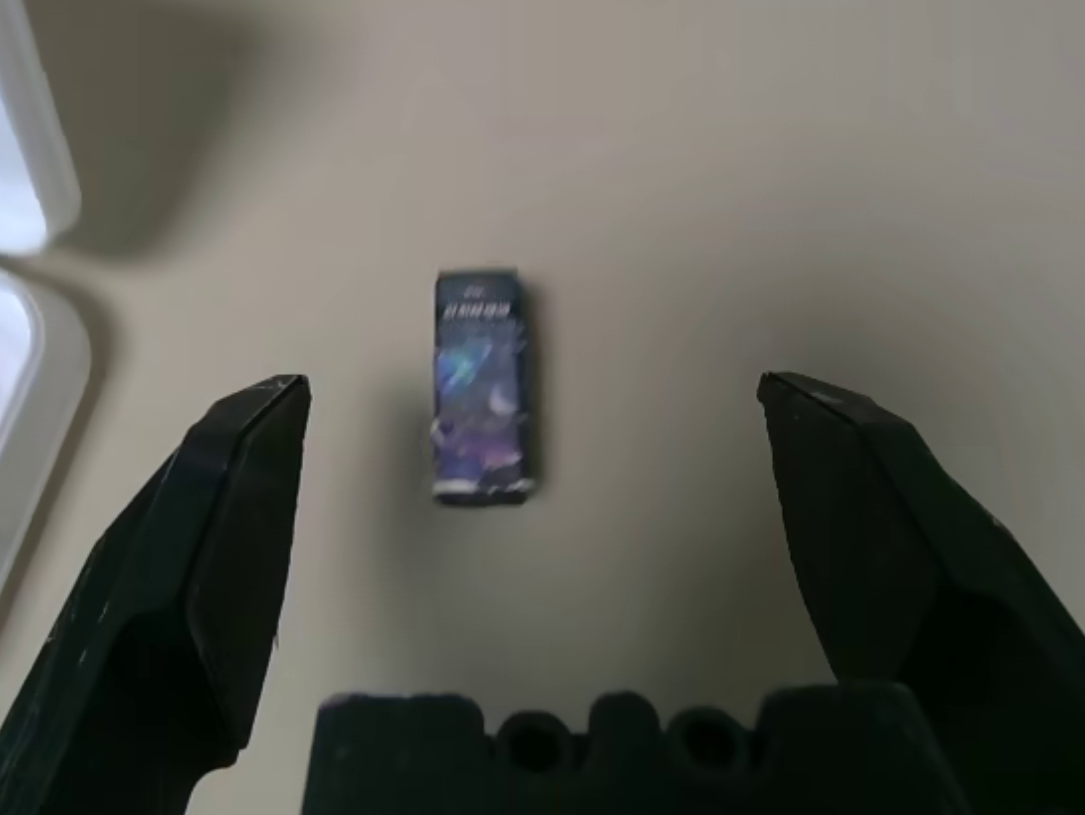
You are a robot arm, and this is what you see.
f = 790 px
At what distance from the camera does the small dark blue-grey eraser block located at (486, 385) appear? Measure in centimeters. 14.5 centimeters
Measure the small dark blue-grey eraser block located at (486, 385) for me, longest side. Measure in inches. 1.7 inches
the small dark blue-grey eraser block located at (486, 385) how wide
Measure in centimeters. 1.8 centimeters
